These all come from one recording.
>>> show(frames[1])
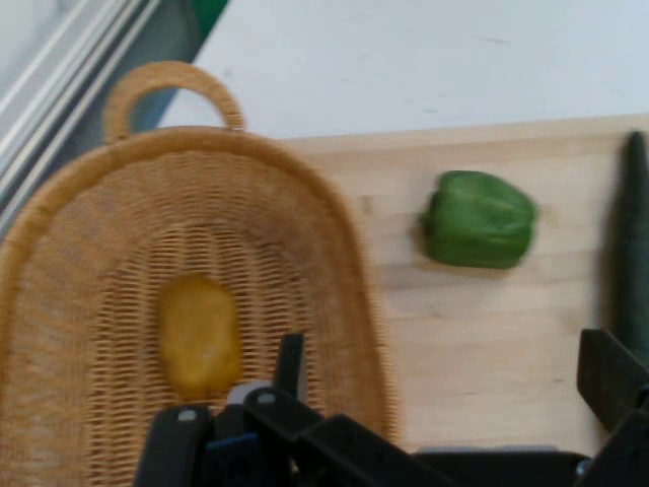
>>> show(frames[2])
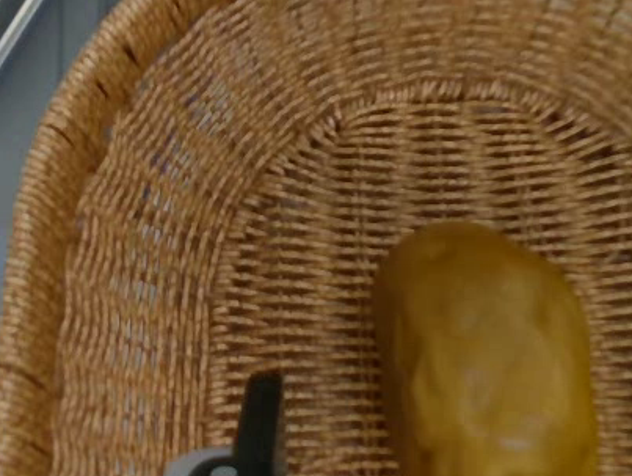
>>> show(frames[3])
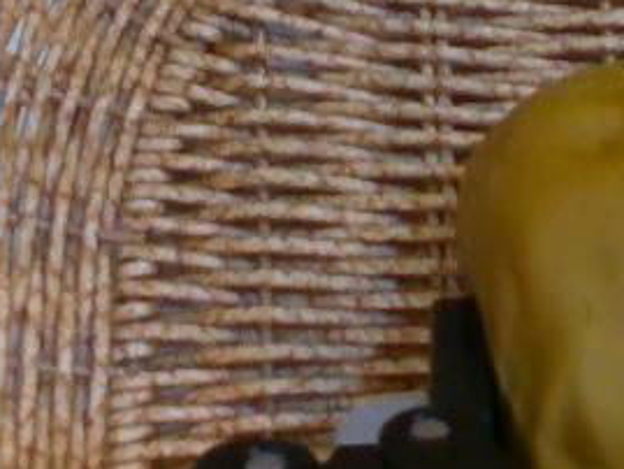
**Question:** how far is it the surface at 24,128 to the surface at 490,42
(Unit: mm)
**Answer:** 77 mm

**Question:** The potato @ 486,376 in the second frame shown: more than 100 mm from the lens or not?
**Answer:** yes

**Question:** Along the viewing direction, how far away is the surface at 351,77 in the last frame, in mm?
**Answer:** 233 mm

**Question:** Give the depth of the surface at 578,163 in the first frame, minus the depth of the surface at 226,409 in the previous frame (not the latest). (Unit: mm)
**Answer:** 246 mm

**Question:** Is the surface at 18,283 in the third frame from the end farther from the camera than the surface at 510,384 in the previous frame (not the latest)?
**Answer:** yes

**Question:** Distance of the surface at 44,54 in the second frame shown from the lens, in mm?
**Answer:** 557 mm

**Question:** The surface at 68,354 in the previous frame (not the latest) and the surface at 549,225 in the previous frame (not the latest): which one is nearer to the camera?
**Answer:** the surface at 68,354 in the previous frame (not the latest)

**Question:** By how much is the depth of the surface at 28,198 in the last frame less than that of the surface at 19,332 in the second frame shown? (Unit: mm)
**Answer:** 37 mm

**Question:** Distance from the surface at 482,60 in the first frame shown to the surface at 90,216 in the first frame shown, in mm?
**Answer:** 416 mm

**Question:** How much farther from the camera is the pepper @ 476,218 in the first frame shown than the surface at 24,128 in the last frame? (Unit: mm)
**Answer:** 237 mm

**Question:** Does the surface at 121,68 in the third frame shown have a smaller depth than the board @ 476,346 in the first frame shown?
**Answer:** yes

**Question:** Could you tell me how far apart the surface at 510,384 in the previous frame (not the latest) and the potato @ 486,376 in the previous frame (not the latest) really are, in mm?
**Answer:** 7 mm

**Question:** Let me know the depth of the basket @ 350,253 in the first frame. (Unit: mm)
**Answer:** 446 mm

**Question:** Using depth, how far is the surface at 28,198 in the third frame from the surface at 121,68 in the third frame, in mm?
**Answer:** 26 mm

